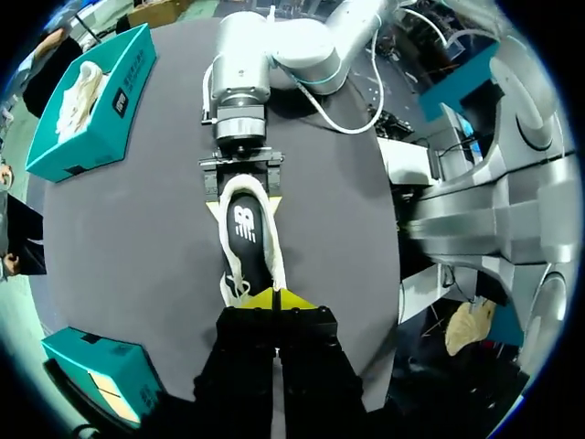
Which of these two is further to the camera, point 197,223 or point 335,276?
point 335,276

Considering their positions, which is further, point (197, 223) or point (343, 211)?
point (343, 211)

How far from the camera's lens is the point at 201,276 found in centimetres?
31.2

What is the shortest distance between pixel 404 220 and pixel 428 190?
0.575 feet

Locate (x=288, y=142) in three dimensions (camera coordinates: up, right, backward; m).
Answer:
(0.159, 0.005, -0.379)

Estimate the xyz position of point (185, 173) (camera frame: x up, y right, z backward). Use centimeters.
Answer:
(8.6, -19.1, -32.5)

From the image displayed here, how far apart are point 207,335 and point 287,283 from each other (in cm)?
18.9

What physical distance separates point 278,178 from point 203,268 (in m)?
0.203

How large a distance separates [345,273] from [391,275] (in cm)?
13.6

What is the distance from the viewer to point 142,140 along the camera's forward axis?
1.003 ft

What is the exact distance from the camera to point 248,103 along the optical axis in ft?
0.804

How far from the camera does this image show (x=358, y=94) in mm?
451

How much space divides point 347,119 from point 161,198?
46.0 cm

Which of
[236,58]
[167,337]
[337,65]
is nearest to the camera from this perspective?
[236,58]

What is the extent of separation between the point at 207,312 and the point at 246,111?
34.3cm

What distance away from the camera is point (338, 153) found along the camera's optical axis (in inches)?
15.91

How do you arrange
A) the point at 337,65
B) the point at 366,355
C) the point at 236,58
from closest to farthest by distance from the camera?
1. the point at 236,58
2. the point at 337,65
3. the point at 366,355

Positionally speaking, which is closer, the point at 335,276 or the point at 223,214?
the point at 223,214

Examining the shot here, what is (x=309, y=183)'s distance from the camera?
37.8 centimetres

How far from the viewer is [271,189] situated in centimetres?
30.3

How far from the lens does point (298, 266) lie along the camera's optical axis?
1.163 feet

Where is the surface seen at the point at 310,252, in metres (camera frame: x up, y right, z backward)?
(-0.064, 0.046, -0.363)

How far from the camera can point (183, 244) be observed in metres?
0.311
